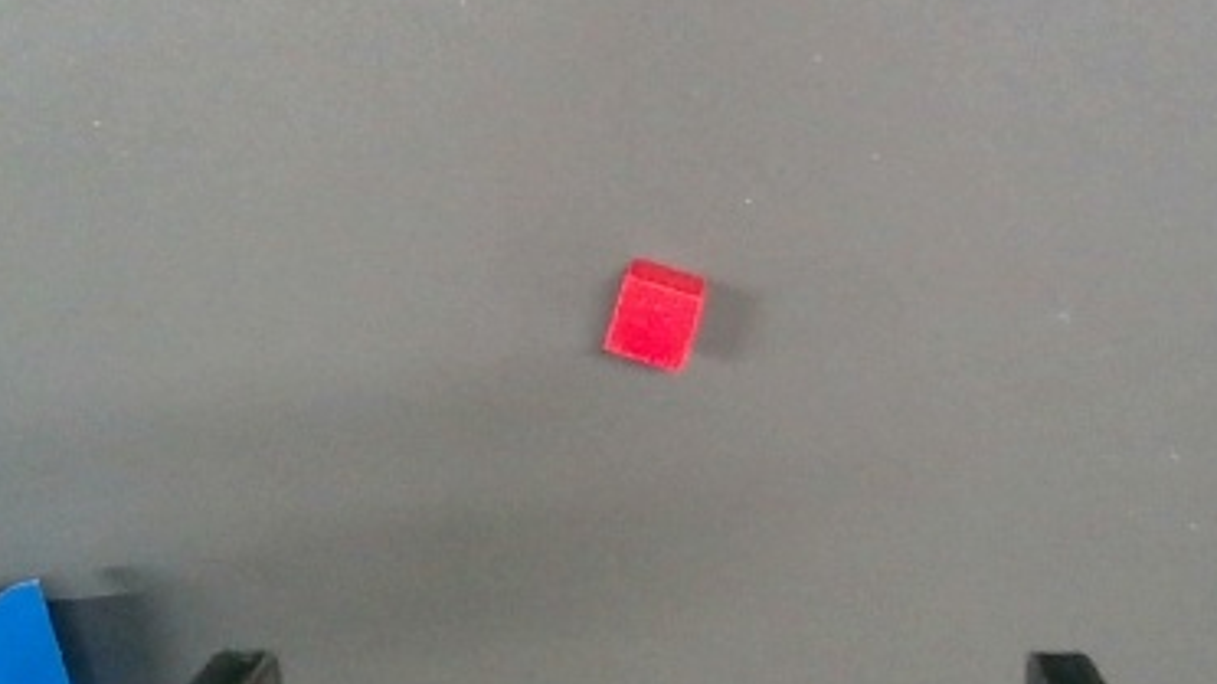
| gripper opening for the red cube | 0.04 m |
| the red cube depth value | 0.56 m |
